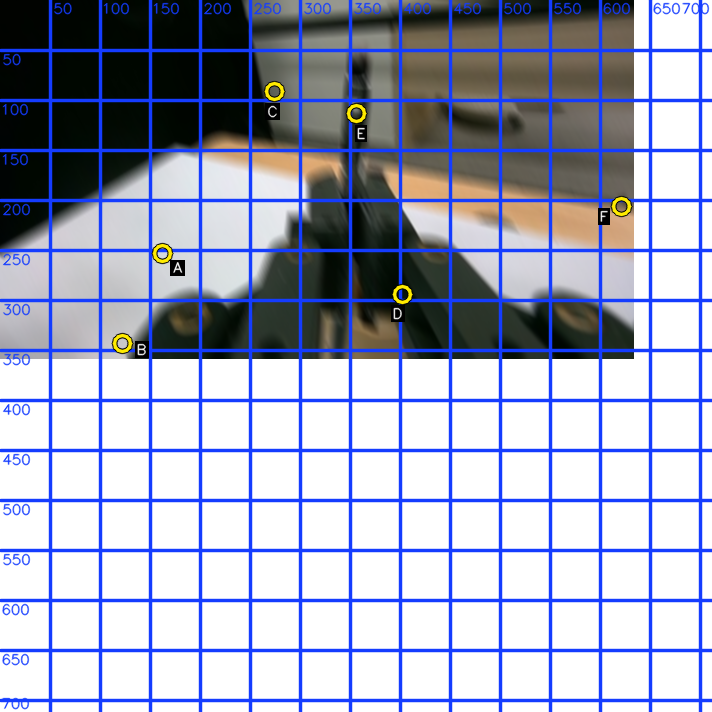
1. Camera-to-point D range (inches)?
3.0 in
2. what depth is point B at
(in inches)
11.5 in
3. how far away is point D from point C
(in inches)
68.1 in
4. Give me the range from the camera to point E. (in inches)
3.3 in
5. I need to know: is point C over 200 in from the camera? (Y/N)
N
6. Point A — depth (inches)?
15.2 in
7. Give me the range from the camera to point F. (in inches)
45.1 in
